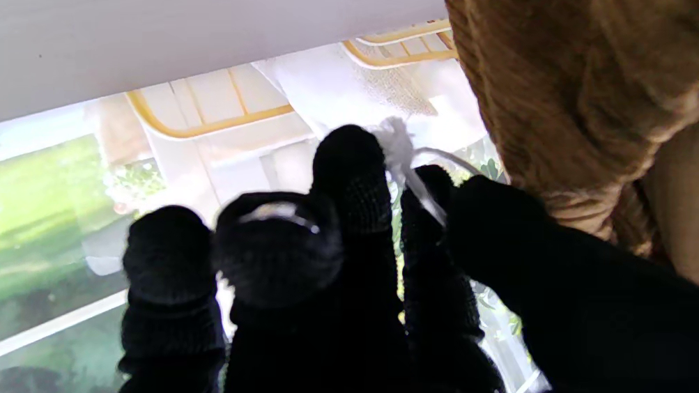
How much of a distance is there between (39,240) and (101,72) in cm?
18.0

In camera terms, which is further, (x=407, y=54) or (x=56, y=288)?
(x=407, y=54)

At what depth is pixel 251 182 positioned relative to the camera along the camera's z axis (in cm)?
45.8

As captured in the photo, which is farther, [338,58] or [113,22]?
[338,58]

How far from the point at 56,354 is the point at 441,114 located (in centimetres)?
55.9

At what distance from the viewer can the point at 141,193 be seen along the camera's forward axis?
1.325 feet

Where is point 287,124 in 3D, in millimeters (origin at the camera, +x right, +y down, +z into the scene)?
(-80, -92, 484)

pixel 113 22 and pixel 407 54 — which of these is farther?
pixel 407 54

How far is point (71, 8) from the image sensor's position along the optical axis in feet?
0.772

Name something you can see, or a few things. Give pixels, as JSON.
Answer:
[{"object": "white cord", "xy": [408, 163]}]

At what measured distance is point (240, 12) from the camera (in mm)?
327

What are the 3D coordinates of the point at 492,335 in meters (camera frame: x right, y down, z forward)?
(0.231, 0.226, 0.630)

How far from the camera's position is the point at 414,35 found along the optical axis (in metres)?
0.576

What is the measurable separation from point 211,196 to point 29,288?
0.196m

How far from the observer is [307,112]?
49.3 centimetres

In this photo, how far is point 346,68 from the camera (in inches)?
20.60

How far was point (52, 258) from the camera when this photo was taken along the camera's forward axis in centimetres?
36.4

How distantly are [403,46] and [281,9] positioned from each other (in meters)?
0.262
